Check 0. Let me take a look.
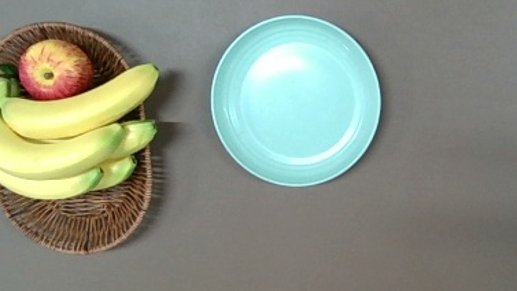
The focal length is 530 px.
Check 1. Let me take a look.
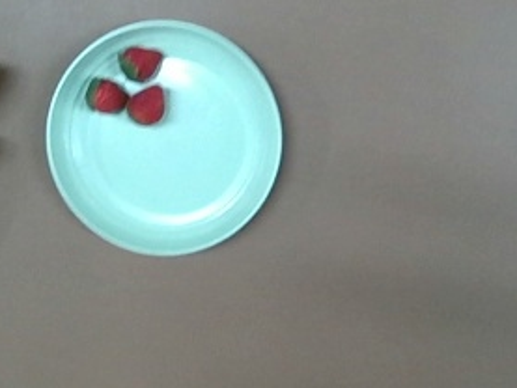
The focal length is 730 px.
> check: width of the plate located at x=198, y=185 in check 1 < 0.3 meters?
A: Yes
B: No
A
